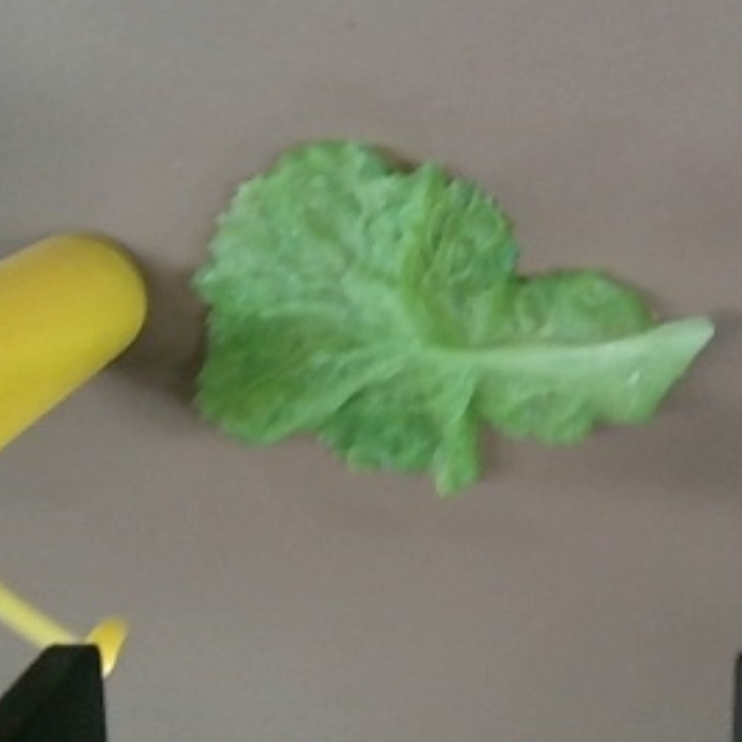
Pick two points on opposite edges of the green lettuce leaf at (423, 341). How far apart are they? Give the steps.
True span ≈ 14.2 cm
Endpoints: (212, 245), (599, 421)
Span in the image = sqrt((599 - 212)^2 + (421 - 245)^2) = 425 px
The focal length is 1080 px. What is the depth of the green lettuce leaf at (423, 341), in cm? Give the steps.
Distance from the camera = focal length * true span / span in the image = 1080 * 14.2 / 425 = 36.1 cm
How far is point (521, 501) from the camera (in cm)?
39.4
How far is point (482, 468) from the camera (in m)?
0.392
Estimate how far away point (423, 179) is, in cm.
35.0
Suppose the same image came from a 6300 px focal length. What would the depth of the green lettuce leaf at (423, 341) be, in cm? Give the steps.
Distance from the camera = focal length * true span / span in the image = 6300 * 14.2 / 425 = 210.5 cm
